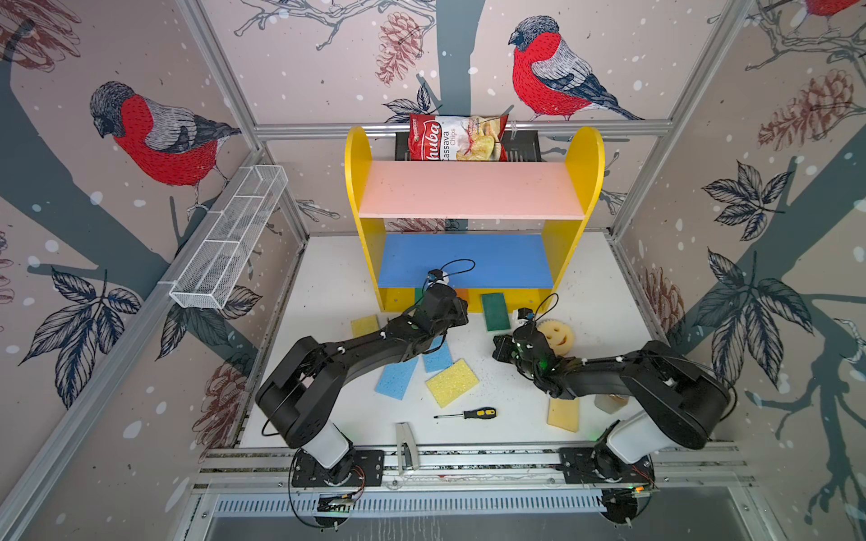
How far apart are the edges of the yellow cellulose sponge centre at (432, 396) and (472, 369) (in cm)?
12.6
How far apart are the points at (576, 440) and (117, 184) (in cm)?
109.0
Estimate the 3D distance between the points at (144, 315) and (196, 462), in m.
0.395
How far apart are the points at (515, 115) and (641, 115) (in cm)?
36.1
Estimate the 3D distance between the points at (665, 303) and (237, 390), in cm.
126.6
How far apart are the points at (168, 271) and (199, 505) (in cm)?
51.5
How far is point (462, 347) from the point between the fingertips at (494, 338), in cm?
9.6
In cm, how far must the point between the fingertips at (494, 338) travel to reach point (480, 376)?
11.1
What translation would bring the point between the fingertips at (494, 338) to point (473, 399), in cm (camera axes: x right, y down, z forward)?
-6.6, 14.1, -7.7
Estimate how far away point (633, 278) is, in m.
1.156
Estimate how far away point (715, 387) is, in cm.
46.8
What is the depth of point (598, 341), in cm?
95.5
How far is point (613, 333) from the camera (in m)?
0.973
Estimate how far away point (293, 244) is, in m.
1.261
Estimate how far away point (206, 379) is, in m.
0.784
